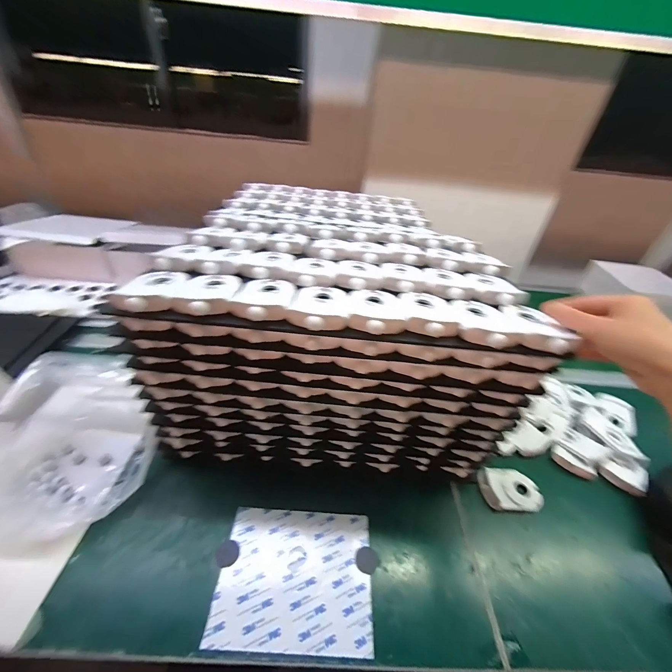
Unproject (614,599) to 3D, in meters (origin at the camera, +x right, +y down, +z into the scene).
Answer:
(0.346, 0.327, 0.379)

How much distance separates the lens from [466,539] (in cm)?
41.6

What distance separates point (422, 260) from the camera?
0.447 meters

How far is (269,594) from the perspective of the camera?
0.350 m

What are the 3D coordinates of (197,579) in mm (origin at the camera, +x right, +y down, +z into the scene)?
(-161, 283, 354)

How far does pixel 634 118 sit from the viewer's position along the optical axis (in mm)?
1060

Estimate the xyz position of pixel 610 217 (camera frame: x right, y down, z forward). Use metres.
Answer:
(1.039, -0.449, 1.154)

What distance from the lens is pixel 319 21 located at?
4.224 feet

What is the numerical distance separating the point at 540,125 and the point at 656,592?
151.8 centimetres

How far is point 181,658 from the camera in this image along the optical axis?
0.307 metres

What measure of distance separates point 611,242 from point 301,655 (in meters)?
1.531

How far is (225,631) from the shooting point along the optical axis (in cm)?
32.2

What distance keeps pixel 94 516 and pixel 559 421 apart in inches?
28.90

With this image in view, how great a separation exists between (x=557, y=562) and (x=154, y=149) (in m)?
1.811

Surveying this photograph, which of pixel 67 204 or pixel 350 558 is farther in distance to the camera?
pixel 67 204

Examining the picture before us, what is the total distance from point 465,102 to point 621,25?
0.589 meters

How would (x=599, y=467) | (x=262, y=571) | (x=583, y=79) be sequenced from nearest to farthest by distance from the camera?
(x=262, y=571)
(x=599, y=467)
(x=583, y=79)

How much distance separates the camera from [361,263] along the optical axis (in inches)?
16.92

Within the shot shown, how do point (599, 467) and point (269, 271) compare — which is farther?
point (599, 467)

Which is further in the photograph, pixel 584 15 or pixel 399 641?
pixel 584 15

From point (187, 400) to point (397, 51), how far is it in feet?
4.863

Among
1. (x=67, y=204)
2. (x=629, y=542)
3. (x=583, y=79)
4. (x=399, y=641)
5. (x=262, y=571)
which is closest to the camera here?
(x=399, y=641)

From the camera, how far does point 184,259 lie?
1.241 ft
